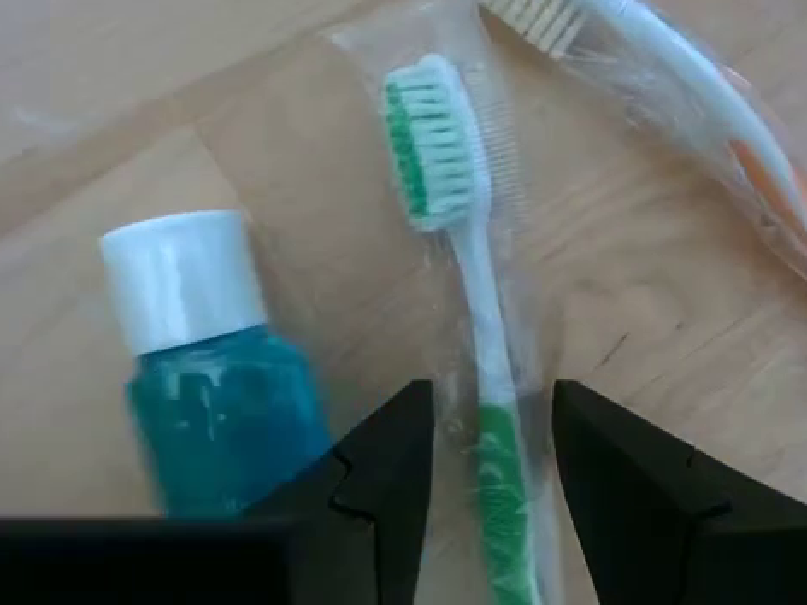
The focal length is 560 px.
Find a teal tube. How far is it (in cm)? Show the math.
Pixel: (212, 392)
Endpoints: (129, 383), (289, 342)
Span in the image = √((289 - 129)² + (383 - 342)²) = 165 px
True span ≈ 2.5 cm
Distance = focal length × true span / span in the image = 560 × 2.5 / 165 = 8.5 cm
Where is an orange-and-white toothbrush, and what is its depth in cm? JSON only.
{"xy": [775, 180], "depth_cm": 10.8}
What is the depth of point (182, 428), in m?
0.084
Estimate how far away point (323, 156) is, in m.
0.103
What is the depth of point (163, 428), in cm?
8.5
